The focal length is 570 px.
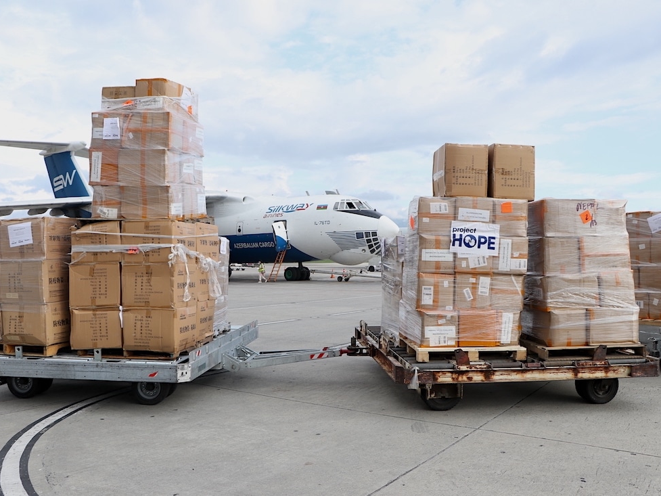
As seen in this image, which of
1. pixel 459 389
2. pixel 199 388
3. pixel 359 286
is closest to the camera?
pixel 459 389

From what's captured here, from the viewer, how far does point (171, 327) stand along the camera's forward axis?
524cm

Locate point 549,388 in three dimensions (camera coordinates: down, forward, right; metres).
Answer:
(1.53, 6.22, 2.38)

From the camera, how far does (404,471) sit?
3.88 metres

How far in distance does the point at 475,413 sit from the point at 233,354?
2.78 meters

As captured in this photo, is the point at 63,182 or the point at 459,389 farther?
the point at 63,182

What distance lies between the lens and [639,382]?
21.4ft

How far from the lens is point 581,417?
204 inches

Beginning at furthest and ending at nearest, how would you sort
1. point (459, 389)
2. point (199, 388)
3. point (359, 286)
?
point (359, 286) > point (199, 388) > point (459, 389)

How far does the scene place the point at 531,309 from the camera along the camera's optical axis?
583 centimetres

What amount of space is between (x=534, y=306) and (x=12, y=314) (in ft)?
17.0

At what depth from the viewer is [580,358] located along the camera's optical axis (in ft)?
18.0

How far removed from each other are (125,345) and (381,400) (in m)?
2.58

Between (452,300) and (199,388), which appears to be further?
(199,388)

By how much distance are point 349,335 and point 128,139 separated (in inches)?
217

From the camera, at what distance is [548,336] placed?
5488 mm

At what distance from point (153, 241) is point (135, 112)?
4.37 feet

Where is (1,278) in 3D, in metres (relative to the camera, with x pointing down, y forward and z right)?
(0.30, 5.56, -3.26)

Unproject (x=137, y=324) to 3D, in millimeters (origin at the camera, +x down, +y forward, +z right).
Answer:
(724, 5344, -1833)

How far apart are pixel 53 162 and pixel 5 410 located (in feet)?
72.2

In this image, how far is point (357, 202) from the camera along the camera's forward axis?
2270 centimetres

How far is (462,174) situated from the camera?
17.9 ft

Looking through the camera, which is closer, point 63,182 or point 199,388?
point 199,388
